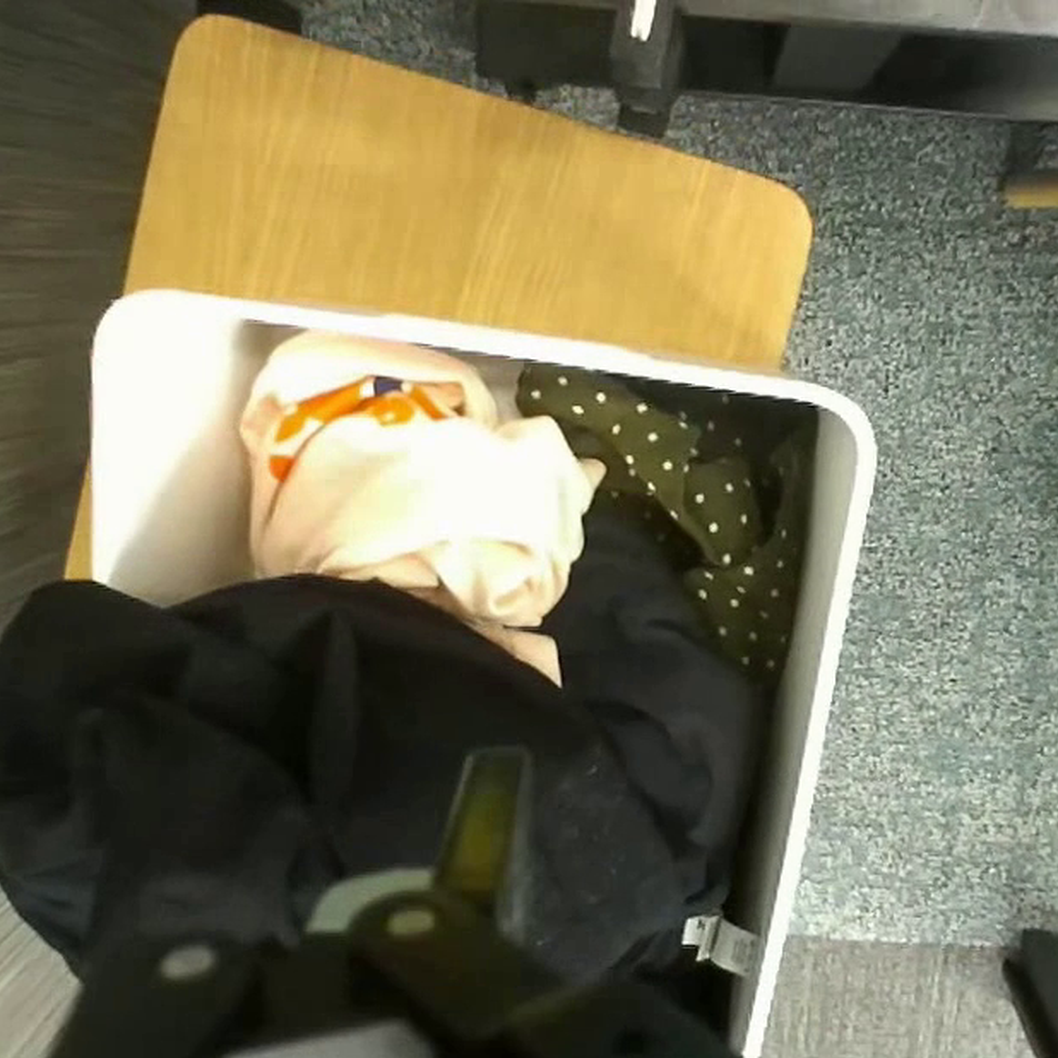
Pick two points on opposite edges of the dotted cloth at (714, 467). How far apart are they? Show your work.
Actual size ≈ 7.7 cm
Edges: (646, 525), (776, 416)
Apparent size = √((776 - 646)² + (525 - 416)²) = 170 px
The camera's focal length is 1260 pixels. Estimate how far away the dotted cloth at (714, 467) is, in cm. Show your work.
Distance = focal length · actual size / apparent size = 1260 · 7.7 / 170 = 57.1 cm
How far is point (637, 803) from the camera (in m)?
0.507
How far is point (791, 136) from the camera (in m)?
1.236
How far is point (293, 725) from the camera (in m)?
0.493
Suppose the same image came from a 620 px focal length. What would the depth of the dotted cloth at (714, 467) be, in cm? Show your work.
Distance = focal length · actual size / apparent size = 620 · 7.7 / 170 = 28.1 cm
